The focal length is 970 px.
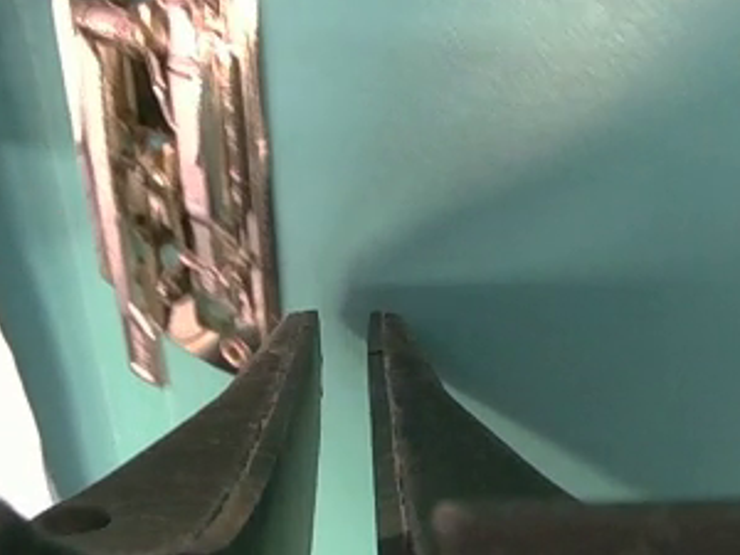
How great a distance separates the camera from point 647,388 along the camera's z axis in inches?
4.96

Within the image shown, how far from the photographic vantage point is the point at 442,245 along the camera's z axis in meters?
0.133

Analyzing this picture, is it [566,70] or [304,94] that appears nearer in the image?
[566,70]

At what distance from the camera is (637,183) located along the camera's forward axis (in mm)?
112

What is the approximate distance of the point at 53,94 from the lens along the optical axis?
17.4cm

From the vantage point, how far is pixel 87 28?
154 mm

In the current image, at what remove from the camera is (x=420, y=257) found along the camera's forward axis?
136mm

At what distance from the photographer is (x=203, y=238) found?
16.0cm

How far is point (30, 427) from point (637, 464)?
0.166m

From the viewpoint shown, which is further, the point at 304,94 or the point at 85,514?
the point at 304,94

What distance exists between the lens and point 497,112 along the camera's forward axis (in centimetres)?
11.7

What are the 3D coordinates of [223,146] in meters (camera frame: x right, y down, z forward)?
(-0.022, -0.020, 0.147)

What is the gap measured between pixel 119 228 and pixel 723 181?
110 millimetres

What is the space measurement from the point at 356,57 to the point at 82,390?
128 millimetres

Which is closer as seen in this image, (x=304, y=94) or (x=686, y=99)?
(x=686, y=99)

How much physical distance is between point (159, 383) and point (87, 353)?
24 mm

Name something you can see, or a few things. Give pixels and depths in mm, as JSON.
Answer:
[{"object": "metal clip", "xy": [161, 82], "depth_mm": 149}]

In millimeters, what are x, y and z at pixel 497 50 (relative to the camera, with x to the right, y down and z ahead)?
(15, -27, 113)
